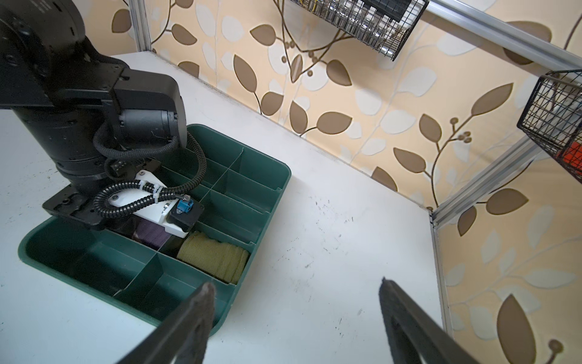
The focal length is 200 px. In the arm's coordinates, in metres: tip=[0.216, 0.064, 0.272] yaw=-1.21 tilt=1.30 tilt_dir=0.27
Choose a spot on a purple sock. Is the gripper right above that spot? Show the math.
Purple sock: pixel (151, 234)
Spot straight below the gripper: below the image
Gap right in the image ≈ -0.142 m
Gap up in the image ≈ 0.121 m
Image right, in the arm's axes = (cos(yaw), sin(yaw)) = (cos(-1.21), sin(-1.21)) = (0.353, -0.936)
Image up, in the arm's axes = (-sin(yaw), cos(yaw)) = (0.936, 0.353)
Move = gap right · image right + gap up · image up = -0.142 · (0.353, -0.936) + 0.121 · (0.936, 0.353) = (0.063, 0.176) m
Goal = tip + move = (0.216, 0.064) + (0.063, 0.176) = (0.279, 0.240) m
Distance to move = √(0.063² + 0.176²) = 0.187 m
Lined up (within 0.02 m)? 0.187 ≥ 0.02, so no
